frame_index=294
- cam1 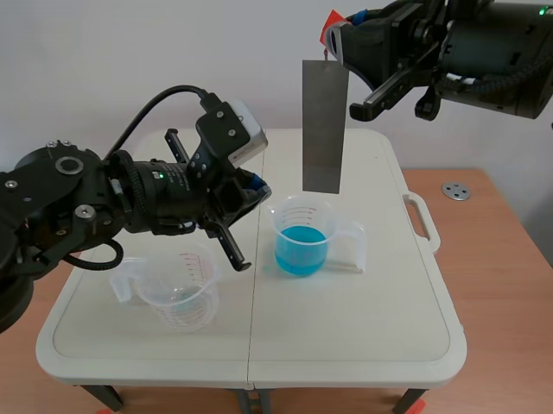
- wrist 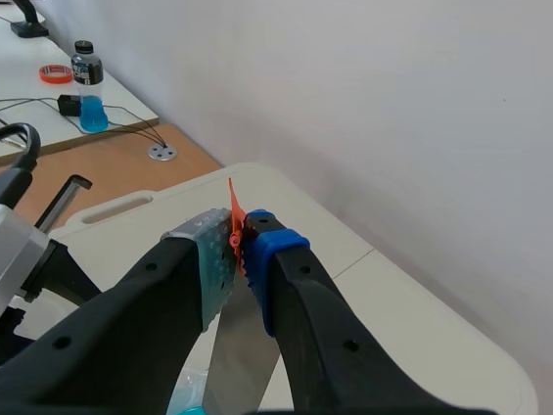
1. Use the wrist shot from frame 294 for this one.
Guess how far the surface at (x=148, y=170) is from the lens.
37.3 in
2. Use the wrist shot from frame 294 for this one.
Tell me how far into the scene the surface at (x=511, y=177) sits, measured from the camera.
21.2 in
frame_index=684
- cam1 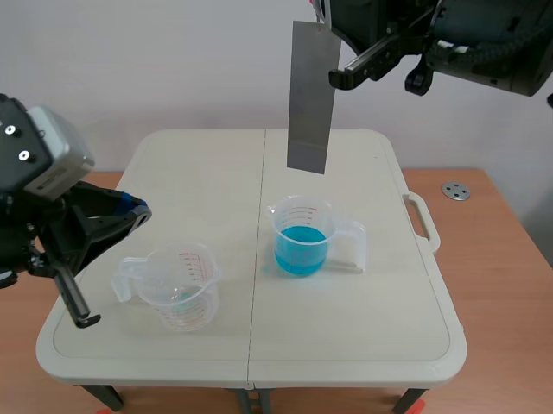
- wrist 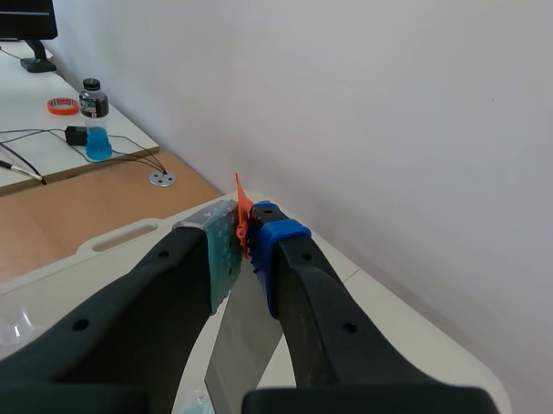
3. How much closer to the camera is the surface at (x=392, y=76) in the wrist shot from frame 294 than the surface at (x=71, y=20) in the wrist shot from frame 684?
26.4 in
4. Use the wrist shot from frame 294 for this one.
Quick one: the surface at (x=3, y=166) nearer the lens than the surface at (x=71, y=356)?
no
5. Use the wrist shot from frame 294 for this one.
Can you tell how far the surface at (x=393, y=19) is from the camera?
22.6 in
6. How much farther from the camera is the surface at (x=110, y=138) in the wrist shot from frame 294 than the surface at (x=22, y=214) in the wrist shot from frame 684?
7.6 in
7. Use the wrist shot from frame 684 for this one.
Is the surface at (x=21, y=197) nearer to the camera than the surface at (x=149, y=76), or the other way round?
the surface at (x=21, y=197)
